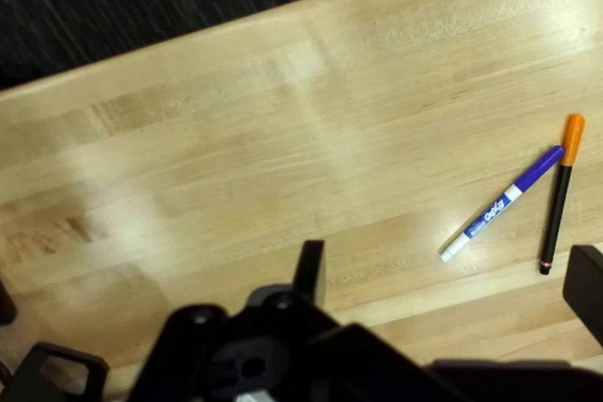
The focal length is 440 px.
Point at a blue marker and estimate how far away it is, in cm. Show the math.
Pixel: (552, 156)
Edge pixels: (441, 258), (562, 148)
Span in the image = sqrt((562 - 441)^2 + (258 - 148)^2) = 164 px
Physical span ≈ 13.6 cm
Depth = focal length * physical span / span in the image = 440 * 13.6 / 164 = 36.5 cm
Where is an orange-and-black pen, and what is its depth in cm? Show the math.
Pixel: (573, 132)
Edge pixels: (542, 273), (578, 114)
Span in the image = sqrt((578 - 542)^2 + (273 - 114)^2) = 163 px
Physical span ≈ 14.2 cm
Depth = focal length * physical span / span in the image = 440 * 14.2 / 163 = 38.3 cm
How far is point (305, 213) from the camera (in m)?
0.377
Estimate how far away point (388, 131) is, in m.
0.353
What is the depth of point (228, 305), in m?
0.411
